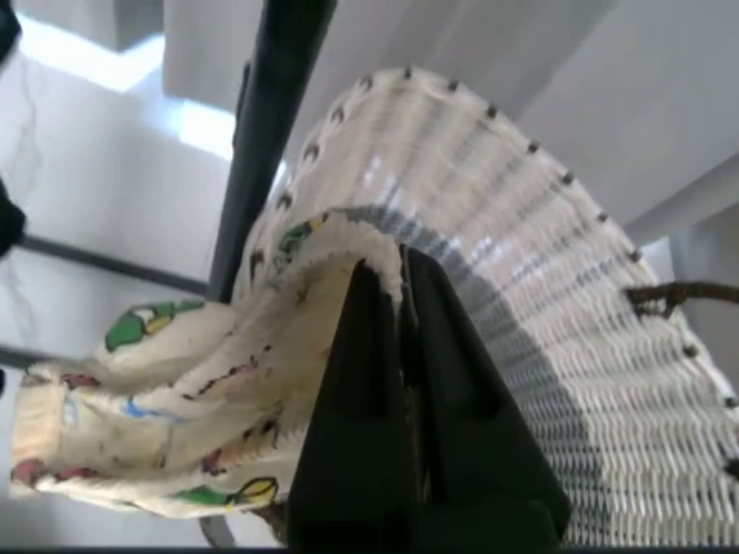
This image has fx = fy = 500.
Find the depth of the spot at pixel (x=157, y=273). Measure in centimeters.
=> roughly 64.4 centimeters
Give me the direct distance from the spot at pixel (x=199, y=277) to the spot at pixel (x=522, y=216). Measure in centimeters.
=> roughly 44.4 centimeters
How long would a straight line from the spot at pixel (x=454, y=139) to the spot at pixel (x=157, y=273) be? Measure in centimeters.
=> roughly 44.5 centimeters
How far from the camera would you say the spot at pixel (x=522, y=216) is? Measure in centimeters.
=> roughly 39.5 centimeters
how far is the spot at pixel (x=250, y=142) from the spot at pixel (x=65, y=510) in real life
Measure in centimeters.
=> roughly 51.4 centimeters
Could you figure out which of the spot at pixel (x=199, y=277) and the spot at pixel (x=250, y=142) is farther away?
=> the spot at pixel (x=199, y=277)
